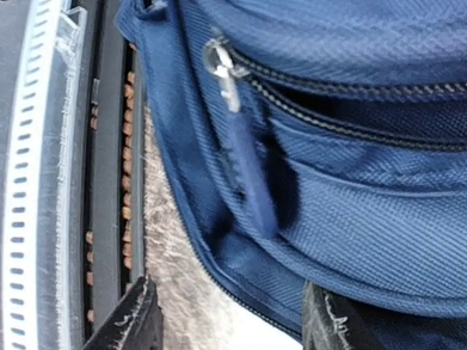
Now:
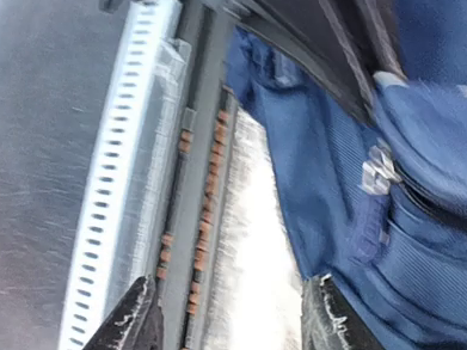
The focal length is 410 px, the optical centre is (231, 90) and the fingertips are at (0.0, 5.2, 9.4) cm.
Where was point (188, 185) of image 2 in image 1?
[100, 166]
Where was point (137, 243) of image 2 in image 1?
[57, 246]
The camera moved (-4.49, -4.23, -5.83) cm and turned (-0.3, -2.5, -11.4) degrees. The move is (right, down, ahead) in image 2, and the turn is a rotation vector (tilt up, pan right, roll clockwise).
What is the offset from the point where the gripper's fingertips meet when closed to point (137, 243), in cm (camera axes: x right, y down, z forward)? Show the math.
In image 1: (57, 246)
Lens distortion: too large to triangulate
Depth by eye ≈ 29.5 cm
Right of the camera ≈ -7.2 cm
Down from the camera ≈ 11.8 cm
From the fingertips = (right, down, depth) - fingertips = (-7.2, 11.8, 29.5) - (0.0, 5.2, 9.4) = (-7.2, 6.6, 20.1) cm
Between the fingers? no
